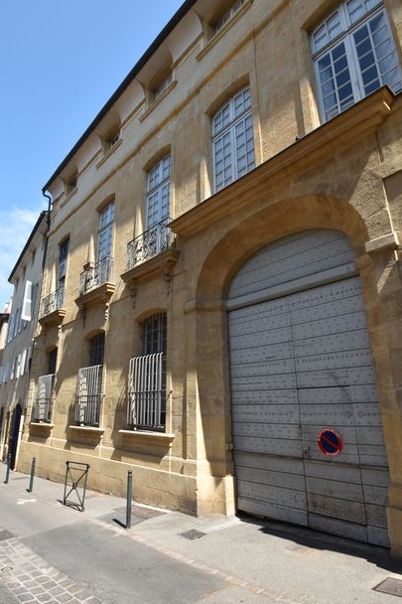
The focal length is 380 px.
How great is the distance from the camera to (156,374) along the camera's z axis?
25.5 ft

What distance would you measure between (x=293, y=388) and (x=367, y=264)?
2167mm

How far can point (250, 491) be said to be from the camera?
6.15 m

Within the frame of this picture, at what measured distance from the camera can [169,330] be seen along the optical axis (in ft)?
25.1

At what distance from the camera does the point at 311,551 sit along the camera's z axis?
4.53 metres

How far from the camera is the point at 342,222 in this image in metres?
5.38

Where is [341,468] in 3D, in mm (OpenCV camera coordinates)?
(1877, 2212, 5003)

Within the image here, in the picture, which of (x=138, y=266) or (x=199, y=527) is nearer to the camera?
(x=199, y=527)

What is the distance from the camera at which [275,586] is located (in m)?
3.70

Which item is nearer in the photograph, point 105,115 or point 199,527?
point 199,527

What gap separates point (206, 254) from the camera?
713 cm

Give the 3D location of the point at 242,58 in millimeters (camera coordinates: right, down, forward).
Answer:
(831, -4850, 7463)

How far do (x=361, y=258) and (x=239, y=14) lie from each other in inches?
244

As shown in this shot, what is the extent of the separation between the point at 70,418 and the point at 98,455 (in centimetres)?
225

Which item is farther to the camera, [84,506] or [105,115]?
[105,115]

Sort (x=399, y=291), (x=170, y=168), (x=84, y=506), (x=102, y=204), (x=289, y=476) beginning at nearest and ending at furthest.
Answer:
(x=399, y=291) < (x=289, y=476) < (x=84, y=506) < (x=170, y=168) < (x=102, y=204)

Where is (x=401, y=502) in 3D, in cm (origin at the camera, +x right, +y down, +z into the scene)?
(216, 215, 404)

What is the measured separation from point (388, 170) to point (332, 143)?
0.96 m

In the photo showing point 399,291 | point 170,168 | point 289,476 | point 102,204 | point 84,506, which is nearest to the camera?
point 399,291

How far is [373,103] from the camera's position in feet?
15.0

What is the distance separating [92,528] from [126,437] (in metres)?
2.35

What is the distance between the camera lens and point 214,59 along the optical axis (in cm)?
822

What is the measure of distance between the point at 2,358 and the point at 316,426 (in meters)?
23.8
